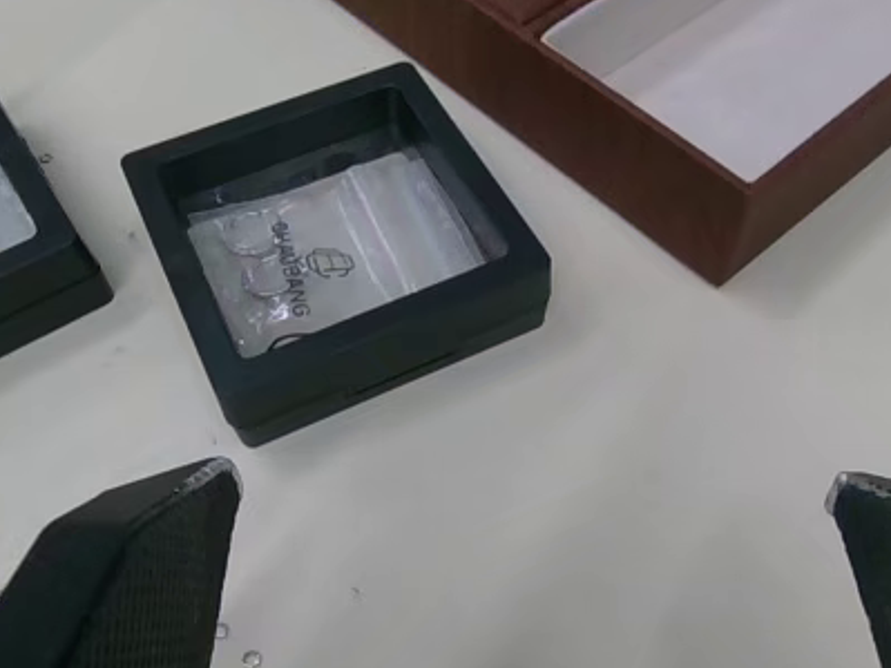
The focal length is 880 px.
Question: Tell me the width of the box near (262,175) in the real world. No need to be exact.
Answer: About 7 cm.

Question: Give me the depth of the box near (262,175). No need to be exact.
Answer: Estimated at 19 cm.

